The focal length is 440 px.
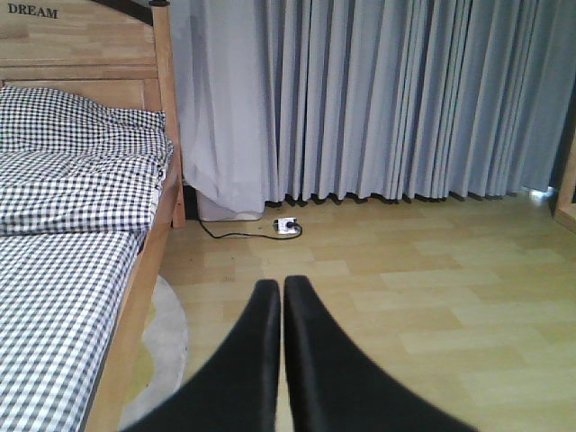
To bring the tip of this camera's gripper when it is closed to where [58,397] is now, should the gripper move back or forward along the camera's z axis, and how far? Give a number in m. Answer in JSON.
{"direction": "forward", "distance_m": 0.558}

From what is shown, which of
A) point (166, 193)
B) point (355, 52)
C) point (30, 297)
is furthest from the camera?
point (355, 52)

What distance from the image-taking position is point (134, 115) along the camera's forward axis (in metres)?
1.949

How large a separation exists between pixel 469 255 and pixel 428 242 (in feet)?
0.605

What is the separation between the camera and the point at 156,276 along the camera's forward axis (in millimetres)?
1413

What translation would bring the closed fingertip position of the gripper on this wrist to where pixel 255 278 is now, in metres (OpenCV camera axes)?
(-0.096, 0.306, 1.692)

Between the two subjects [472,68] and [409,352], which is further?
[472,68]

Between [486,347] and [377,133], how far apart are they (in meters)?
1.252

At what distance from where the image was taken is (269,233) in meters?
2.180

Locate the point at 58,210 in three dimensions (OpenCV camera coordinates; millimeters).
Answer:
(-559, 36, 1137)

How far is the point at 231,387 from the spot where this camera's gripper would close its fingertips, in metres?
0.051

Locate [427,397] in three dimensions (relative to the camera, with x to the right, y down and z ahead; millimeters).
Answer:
(422, 571, 1276)

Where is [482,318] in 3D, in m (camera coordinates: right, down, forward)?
(0.727, 0.437, 1.606)

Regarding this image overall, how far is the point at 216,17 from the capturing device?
1991 millimetres

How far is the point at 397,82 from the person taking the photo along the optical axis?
2.290 metres

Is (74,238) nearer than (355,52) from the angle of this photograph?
Yes

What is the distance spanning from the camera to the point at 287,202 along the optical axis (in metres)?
2.533

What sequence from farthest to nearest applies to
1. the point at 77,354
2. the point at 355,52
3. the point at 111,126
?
the point at 355,52 → the point at 111,126 → the point at 77,354

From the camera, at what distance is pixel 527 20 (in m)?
2.259

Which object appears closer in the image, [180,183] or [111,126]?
[111,126]

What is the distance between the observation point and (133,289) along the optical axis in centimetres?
109.5

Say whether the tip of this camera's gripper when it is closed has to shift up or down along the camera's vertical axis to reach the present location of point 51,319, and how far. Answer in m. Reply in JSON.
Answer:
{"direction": "down", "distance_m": 0.197}

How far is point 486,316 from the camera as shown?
1.617 m

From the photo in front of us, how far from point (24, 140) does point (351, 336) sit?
1350mm

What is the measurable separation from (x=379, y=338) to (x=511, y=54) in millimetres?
1696

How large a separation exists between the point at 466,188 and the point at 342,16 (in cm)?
117.8

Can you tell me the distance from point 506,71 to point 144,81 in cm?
181.0
